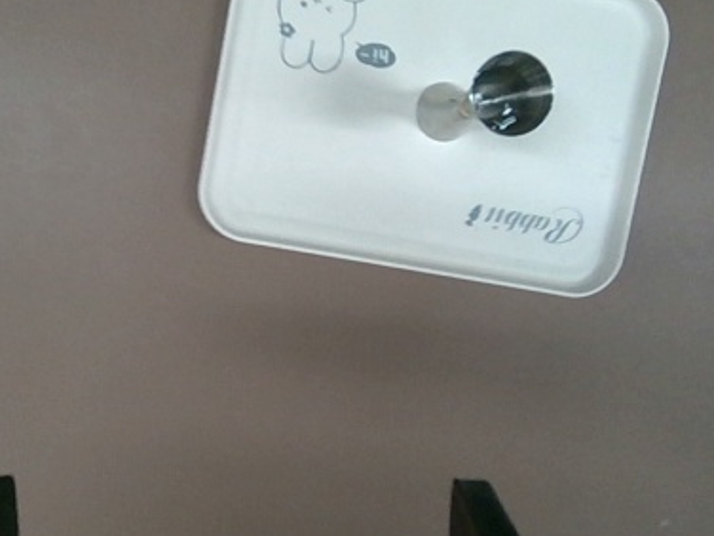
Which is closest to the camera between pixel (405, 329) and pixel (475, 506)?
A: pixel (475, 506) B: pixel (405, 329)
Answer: A
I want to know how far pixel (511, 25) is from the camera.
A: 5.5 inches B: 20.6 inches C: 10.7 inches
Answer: B
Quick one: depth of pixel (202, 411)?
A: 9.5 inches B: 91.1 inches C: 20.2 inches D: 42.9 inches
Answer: C
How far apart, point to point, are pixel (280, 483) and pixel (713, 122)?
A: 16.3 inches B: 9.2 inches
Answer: A
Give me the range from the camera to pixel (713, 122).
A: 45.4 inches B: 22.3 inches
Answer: B
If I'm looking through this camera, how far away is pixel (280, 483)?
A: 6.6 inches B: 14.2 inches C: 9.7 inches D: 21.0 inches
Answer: D
